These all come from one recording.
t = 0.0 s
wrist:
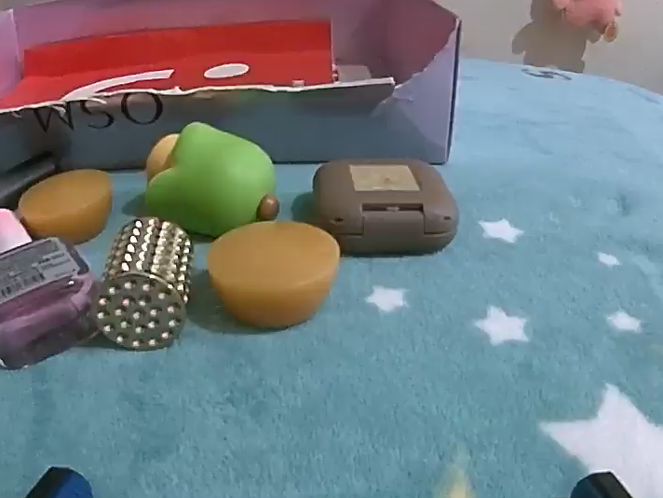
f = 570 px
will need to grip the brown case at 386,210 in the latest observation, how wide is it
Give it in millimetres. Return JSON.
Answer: {"result_mm": 48}
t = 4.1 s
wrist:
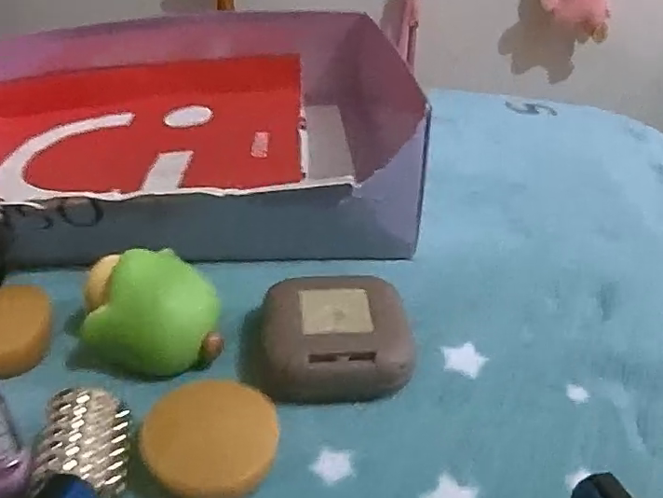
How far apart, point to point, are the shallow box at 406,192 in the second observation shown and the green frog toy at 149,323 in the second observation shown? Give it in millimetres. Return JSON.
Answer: {"result_mm": 109}
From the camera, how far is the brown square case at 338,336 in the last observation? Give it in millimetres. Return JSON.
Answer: {"result_mm": 174}
